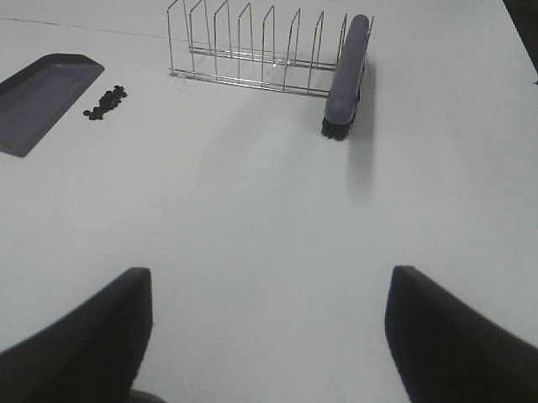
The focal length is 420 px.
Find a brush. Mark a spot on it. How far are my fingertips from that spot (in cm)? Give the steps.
Where the fingertips would meet: pixel (269, 296), depth ≈ 12.0 cm
Brush: pixel (345, 75), depth ≈ 51.1 cm
Forward = object depth − fingertip depth = 51.1 − 12.0 = 39.1 cm
Right of the fingertips ≈ 9.2 cm
Down from the fingertips ≈ -16.6 cm
Distance = √(forward² + right² + down²) = √(39.1² + 9.2² + (-16.6)²) = 43.5 cm
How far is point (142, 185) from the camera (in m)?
0.490
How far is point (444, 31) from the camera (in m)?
0.774
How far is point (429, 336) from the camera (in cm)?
9.4
